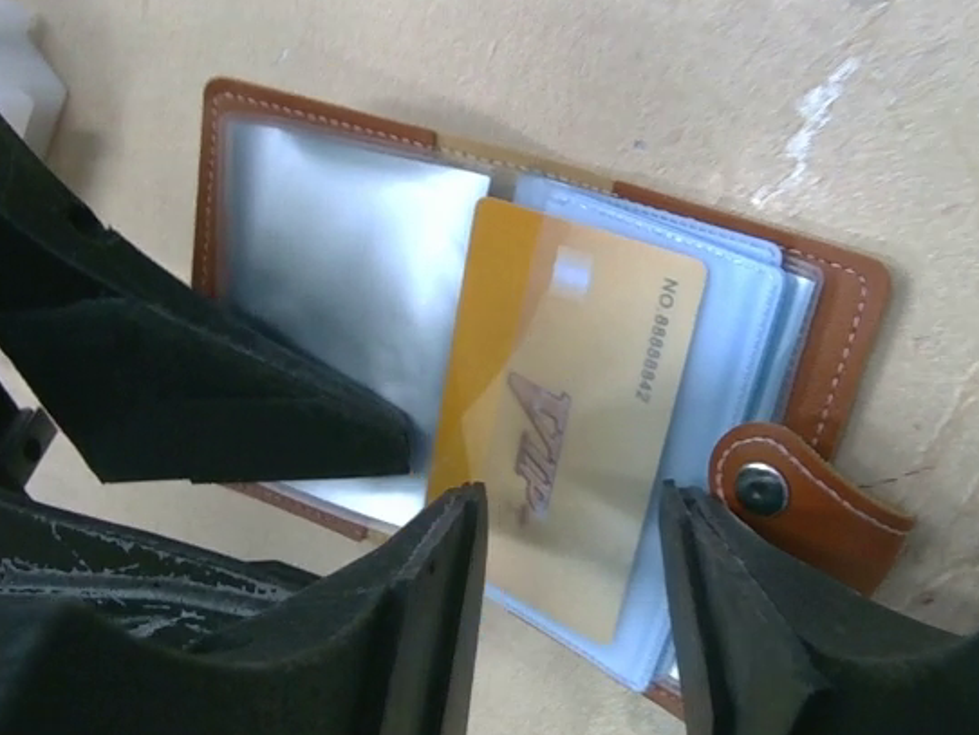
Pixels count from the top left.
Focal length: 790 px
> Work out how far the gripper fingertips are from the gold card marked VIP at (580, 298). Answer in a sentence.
It measures 0.036m.
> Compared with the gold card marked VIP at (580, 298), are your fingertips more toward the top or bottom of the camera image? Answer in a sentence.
The fingertips are closer to the bottom edge than the gold card marked VIP at (580, 298).
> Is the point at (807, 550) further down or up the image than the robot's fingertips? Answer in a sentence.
In the image, the point at (807, 550) appears further down.
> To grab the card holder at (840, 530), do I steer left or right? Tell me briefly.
Confirmed: right.
